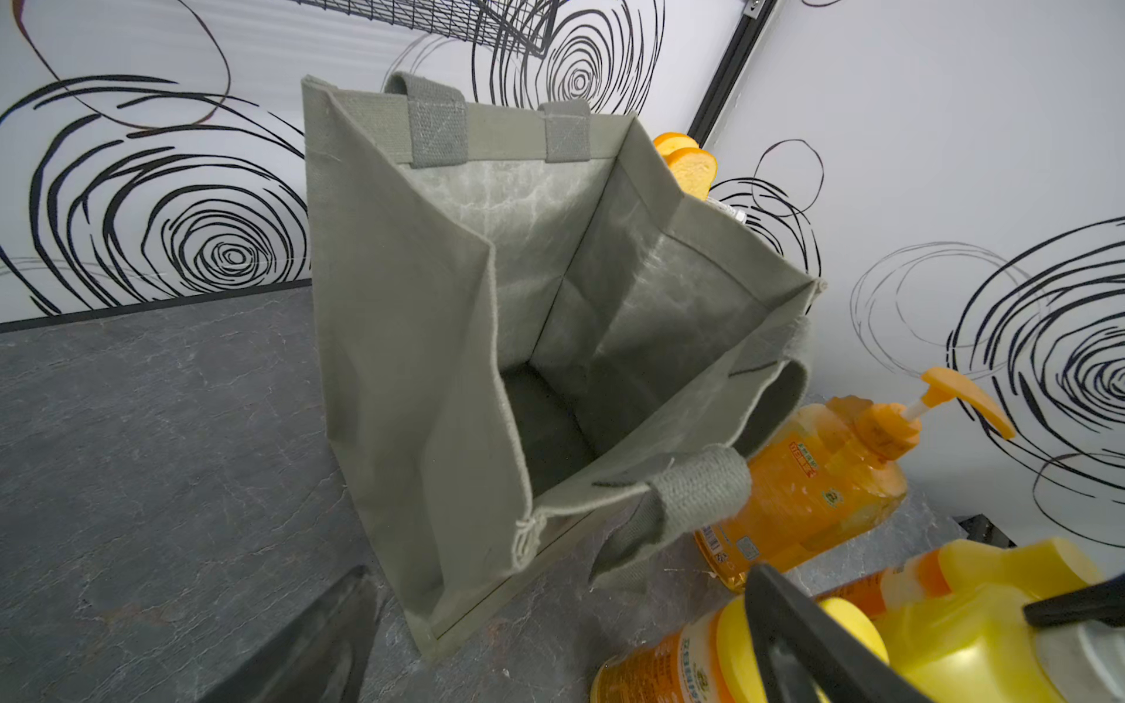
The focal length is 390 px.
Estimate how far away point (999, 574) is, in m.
0.235
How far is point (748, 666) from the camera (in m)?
0.173
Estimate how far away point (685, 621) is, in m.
0.371
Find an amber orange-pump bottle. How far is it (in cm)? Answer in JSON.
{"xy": [810, 487], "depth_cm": 30.9}
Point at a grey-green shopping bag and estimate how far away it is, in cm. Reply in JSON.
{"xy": [425, 304], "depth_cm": 18.0}
